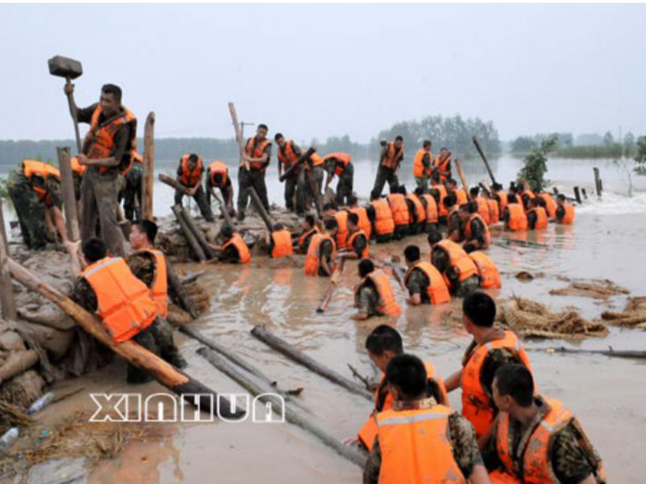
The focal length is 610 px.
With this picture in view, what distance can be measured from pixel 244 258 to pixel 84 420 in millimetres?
7037

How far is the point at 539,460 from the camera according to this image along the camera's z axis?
10.2ft

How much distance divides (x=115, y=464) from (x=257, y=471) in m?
0.96

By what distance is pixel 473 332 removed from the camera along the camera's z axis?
3.94 m

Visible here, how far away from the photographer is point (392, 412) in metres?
2.98

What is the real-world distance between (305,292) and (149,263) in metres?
3.78

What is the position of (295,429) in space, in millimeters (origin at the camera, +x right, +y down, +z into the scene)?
(-205, 1424, 4645)

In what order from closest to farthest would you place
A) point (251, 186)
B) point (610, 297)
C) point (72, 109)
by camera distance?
point (72, 109) < point (610, 297) < point (251, 186)

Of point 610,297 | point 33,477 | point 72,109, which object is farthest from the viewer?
point 610,297

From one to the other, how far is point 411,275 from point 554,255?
17.8 ft

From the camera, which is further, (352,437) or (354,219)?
(354,219)

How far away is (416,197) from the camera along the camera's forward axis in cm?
1466

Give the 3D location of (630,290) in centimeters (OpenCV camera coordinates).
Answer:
(458, 72, 912)

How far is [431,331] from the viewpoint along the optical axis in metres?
7.17

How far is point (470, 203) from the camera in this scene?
11.9m

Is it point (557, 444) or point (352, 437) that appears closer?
point (557, 444)

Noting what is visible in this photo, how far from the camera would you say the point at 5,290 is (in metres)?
5.32

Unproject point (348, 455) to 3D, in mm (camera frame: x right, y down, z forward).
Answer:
(174, 1449, 4152)

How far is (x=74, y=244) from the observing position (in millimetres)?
5875

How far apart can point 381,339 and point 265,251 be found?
884 cm

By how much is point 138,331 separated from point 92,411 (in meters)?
0.76

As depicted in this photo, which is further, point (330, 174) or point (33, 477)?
point (330, 174)

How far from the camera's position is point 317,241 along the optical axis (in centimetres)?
1035
